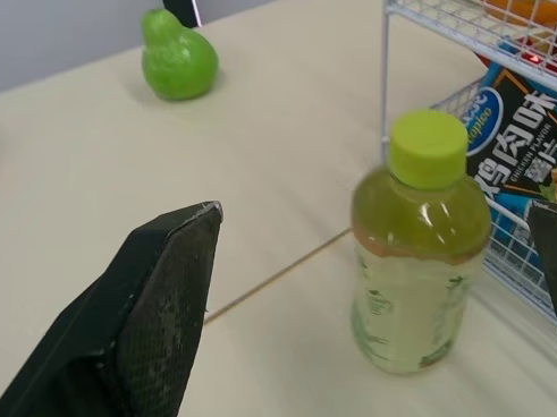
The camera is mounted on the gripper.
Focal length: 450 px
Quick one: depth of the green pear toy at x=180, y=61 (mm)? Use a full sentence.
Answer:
Measured from the camera, the green pear toy at x=180, y=61 is 435 mm away.
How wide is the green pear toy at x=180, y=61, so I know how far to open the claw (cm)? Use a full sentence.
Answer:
The green pear toy at x=180, y=61 is approximately 7.3 cm in width.
